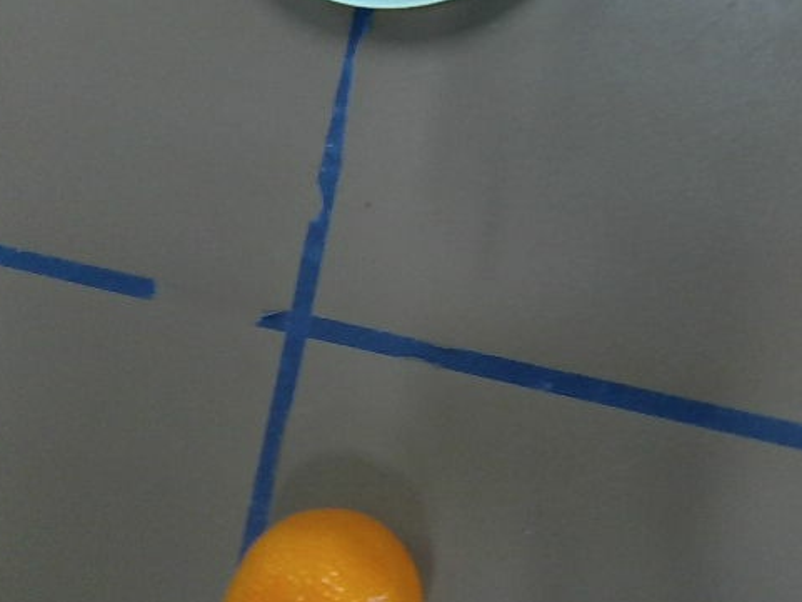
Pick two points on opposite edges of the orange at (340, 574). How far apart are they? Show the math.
Real size ≈ 6.7 cm
Edges: (235, 574), (417, 574)
Size in the image = 417 − 235 = 182 px
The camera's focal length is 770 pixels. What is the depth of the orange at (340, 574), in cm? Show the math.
Distance = focal length × real size ÷ size in the image = 770 × 6.7 ÷ 182 = 28.3 cm
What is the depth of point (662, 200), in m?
0.31
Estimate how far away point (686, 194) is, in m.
0.31
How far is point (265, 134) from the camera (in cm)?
34.7
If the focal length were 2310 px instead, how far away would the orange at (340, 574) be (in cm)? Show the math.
Distance = focal length × real size ÷ size in the image = 2310 × 6.7 ÷ 182 = 85.0 cm
